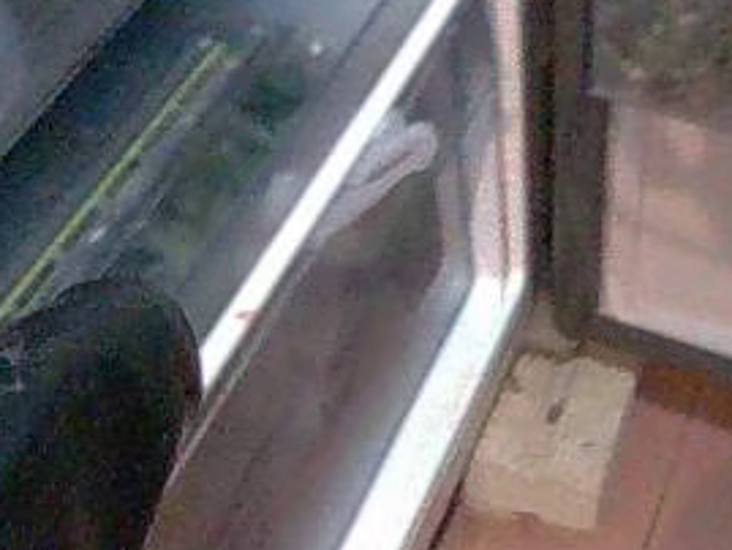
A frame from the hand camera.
the depth at the surface at (483,178)?
A) 0.661 m
B) 0.969 m
A)
Quick one: depth of the surface at (254,529)?
A) 0.508 m
B) 0.307 m
A)
What's the camera's distance to the surface at (346,461)?
A) 1.587 m
B) 0.606 m
C) 0.980 m
B)
Can you tell how far the surface at (393,183) is from the camera?
A) 0.721 m
B) 0.456 m
B)
How far back from the lens is the surface at (69,385)?
A) 0.113 m
B) 0.077 m
C) 0.166 m
D) 0.245 m
B)
